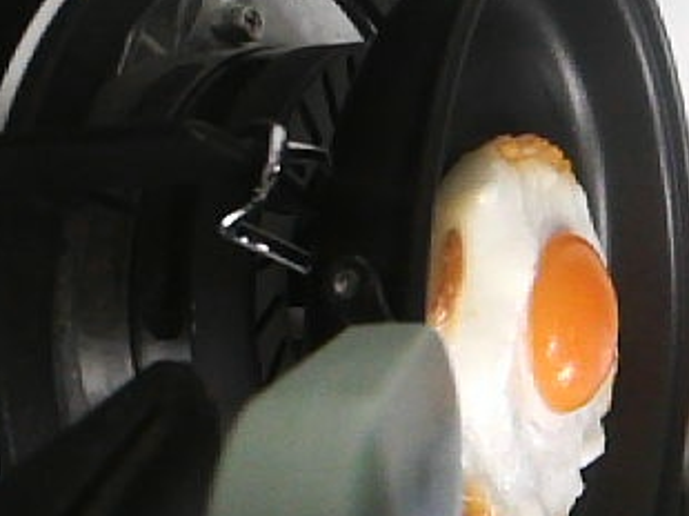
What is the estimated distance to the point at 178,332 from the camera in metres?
0.21

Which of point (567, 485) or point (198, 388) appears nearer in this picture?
point (198, 388)

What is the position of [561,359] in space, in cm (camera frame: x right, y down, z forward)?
(4.8, 2.3, 24.0)

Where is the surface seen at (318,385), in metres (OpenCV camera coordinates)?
(-0.002, 0.010, 0.090)

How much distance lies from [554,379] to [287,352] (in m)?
0.06

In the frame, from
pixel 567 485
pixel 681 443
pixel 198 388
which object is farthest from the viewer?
pixel 681 443

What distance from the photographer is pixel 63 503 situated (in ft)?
0.27

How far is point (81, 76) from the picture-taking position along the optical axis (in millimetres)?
202

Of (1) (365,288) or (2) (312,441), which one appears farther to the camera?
(1) (365,288)

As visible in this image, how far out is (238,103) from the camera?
224 mm

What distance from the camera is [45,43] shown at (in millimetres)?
199

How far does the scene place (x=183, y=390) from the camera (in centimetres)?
10.3

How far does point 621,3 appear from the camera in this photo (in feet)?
0.81

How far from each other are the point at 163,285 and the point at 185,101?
0.04m

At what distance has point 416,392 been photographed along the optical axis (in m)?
0.10

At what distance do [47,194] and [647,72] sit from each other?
149 mm

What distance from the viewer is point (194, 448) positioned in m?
0.10

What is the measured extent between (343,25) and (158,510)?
0.676 feet

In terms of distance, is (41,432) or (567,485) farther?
(567,485)

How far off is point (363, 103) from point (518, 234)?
66 millimetres

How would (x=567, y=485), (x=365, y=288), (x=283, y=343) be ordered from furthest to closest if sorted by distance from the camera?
(x=567, y=485)
(x=283, y=343)
(x=365, y=288)

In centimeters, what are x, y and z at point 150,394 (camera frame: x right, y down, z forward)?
(-1.7, 1.2, 10.0)
